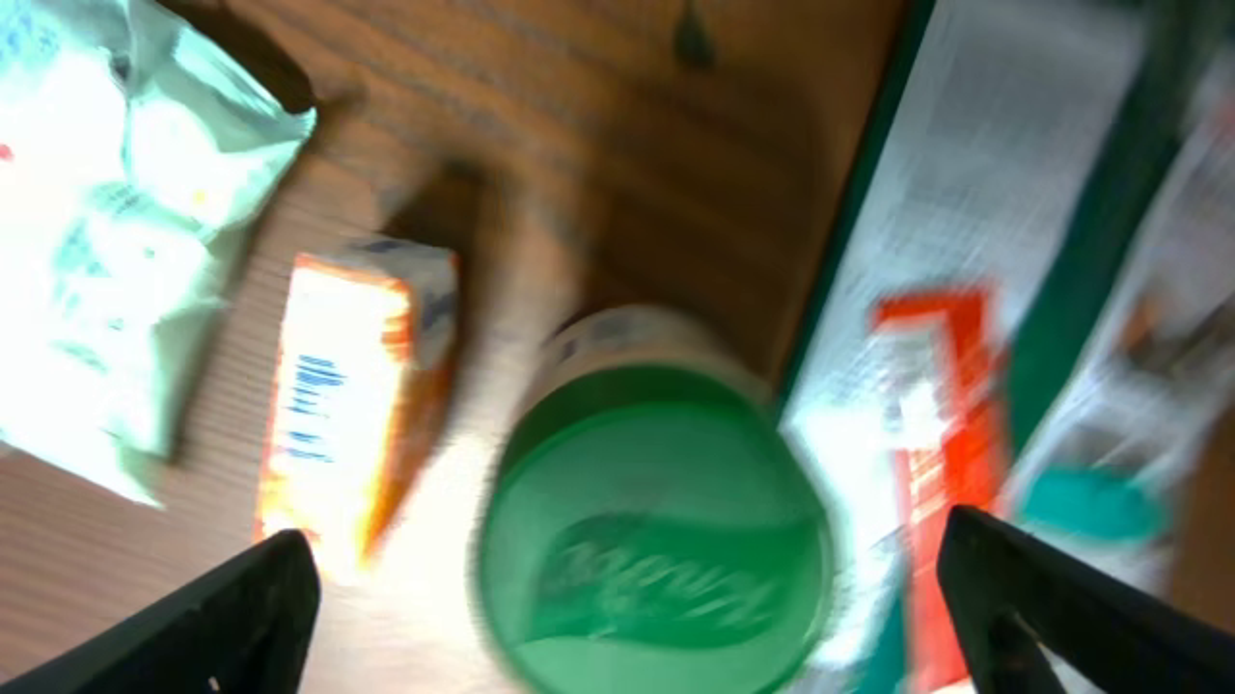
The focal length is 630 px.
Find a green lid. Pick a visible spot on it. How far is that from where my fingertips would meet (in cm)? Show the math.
Where the fingertips would meet: at (609, 572), depth ~ 9.5 cm
Green lid: at (653, 571), depth ~ 10.1 cm
Forward = object depth - fingertip depth = 10.1 - 9.5 = 0.6 cm
Right of the fingertips ~ 0.7 cm
Down from the fingertips ~ 0.2 cm
Distance = sqrt(forward**2 + right**2 + down**2) = sqrt(0.6**2 + 0.7**2 + 0.2**2) = 0.9 cm
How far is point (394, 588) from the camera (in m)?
0.202
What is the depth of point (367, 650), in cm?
20.7
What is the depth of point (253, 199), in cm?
15.2
